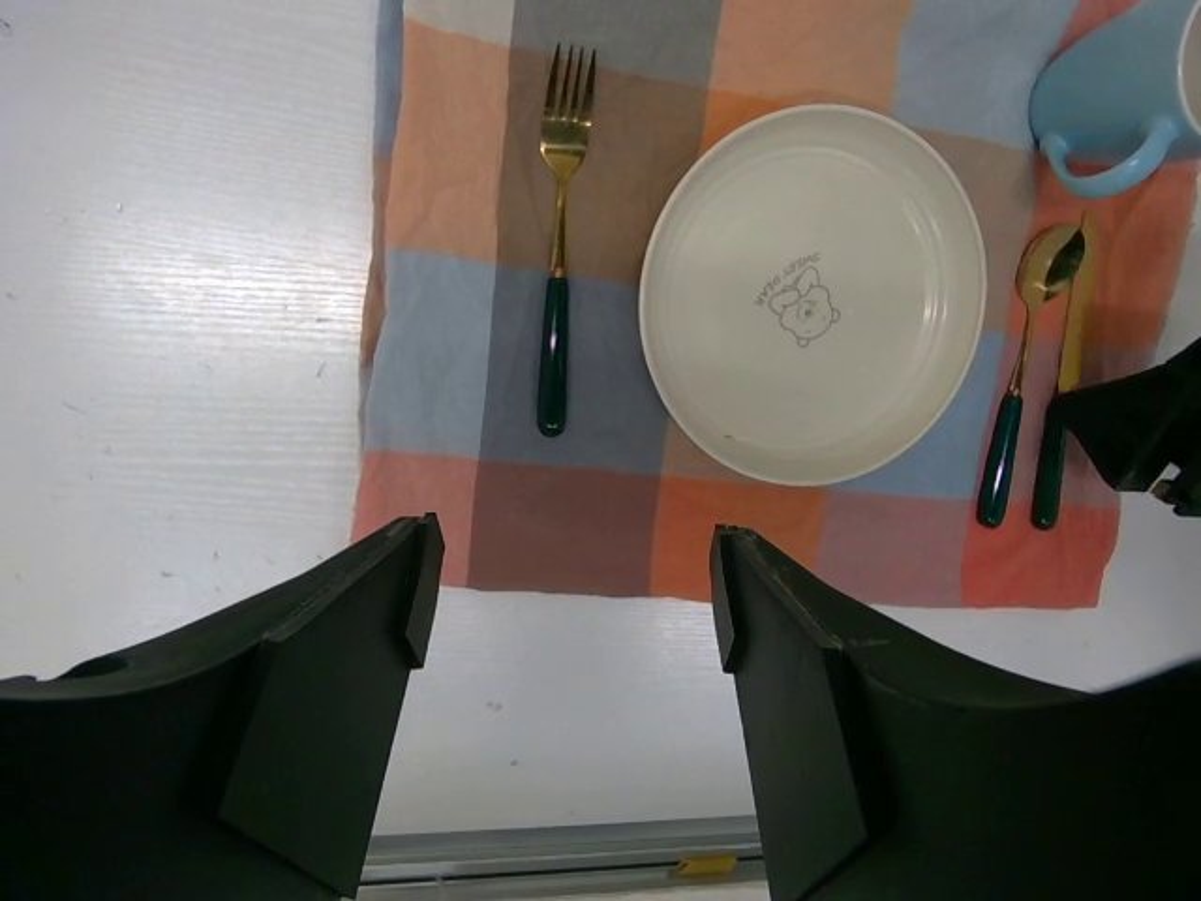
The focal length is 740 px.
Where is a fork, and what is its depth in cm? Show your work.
Position in the image: (569, 94)
Edge pixels: (540, 428), (573, 48)
Size in the image = √((573 − 540)² + (428 − 48)²) = 381 px
True size ≈ 18.7 cm
Distance = focal length × true size / size in the image = 740 × 18.7 / 381 = 36.3 cm
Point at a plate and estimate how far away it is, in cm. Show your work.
Position in the image: (811, 299)
Edge pixels: (812, 106), (812, 483)
Size in the image = 483 − 106 = 377 px
True size ≈ 19.8 cm
Distance = focal length × true size / size in the image = 740 × 19.8 / 377 = 38.9 cm
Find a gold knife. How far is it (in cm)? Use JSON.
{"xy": [1053, 451], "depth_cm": 45.4}
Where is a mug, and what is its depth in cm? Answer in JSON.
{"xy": [1119, 98], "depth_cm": 35.2}
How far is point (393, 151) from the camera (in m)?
0.350
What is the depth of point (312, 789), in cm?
9.4
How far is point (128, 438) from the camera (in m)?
0.360
